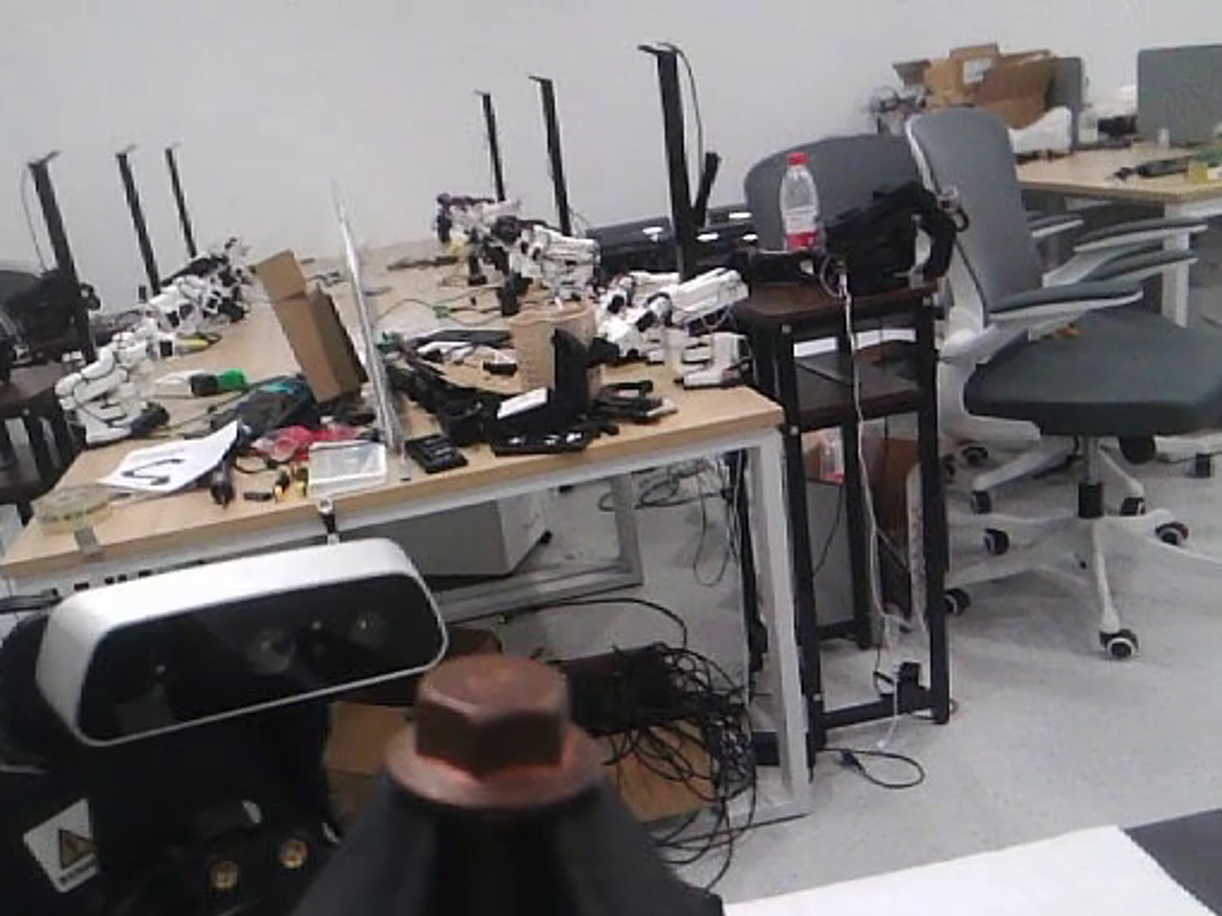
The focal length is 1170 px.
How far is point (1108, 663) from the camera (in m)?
2.325
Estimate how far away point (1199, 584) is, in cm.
255.0
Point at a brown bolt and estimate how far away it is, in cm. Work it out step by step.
Pixel: (493, 742)
Opposite edges: (493, 656), (493, 807)
Size in pixels = 807 - 656 = 151 px
True size ≈ 1.3 cm
Depth = focal length · true size / size in pixels = 1170 · 1.3 / 151 = 10.1 cm
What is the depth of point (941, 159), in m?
2.328
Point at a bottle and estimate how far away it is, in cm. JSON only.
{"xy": [795, 197], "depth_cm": 218.2}
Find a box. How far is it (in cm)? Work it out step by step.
Pixel: (316, 336)
Opposite edges: (277, 256), (345, 393)
Size in pixels = √((345 - 277)² + (393 - 256)²) = 153 px
True size ≈ 27.6 cm
Depth = focal length · true size / size in pixels = 1170 · 27.6 / 153 = 211.1 cm
